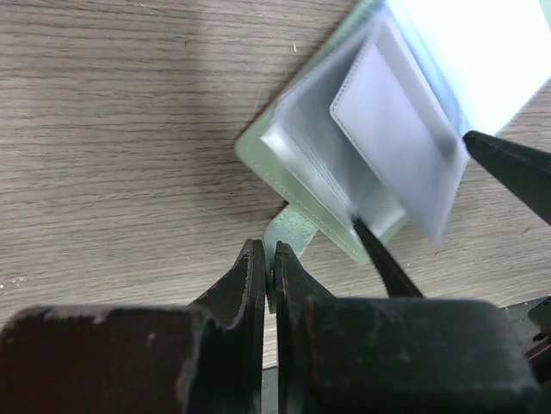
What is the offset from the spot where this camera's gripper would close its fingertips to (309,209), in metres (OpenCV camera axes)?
(0.019, -0.018, 0.012)

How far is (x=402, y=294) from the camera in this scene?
0.435 ft

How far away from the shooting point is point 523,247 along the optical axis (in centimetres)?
24.3

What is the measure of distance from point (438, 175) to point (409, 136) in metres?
0.029

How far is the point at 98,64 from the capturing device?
0.116 metres

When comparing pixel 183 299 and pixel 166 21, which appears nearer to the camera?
pixel 166 21

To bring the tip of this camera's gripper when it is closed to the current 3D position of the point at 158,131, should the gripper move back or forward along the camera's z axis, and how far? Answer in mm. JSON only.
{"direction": "back", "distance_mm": 19}

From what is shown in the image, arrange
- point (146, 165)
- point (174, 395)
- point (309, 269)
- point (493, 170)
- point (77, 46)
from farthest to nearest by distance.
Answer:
point (309, 269) > point (493, 170) > point (146, 165) > point (77, 46) > point (174, 395)

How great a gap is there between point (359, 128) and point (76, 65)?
10.3cm

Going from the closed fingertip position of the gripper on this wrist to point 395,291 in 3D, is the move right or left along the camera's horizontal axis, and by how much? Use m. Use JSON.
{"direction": "right", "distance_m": 0.051}

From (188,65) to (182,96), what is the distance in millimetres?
11

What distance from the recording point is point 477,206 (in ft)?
0.685

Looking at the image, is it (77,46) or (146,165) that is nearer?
(77,46)

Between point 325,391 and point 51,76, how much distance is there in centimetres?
13.0

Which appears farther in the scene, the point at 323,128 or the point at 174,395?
the point at 323,128

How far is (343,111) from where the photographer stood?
12.4 cm

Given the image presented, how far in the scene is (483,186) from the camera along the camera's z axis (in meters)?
0.204

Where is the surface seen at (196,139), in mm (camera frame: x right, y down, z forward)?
(-32, -28, 137)

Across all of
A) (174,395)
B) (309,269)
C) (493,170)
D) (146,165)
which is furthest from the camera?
(309,269)

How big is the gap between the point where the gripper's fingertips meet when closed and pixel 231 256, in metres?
0.024

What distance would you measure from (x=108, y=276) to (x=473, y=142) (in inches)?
6.87

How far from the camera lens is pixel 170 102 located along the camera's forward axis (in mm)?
128

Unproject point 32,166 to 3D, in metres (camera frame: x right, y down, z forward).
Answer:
(-0.088, -0.015, 0.121)

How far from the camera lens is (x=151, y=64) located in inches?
4.77

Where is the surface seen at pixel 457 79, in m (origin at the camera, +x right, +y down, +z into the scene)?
(0.086, -0.062, 0.160)

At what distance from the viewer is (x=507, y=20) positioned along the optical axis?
0.159 m

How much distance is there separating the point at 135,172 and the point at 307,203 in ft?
0.251
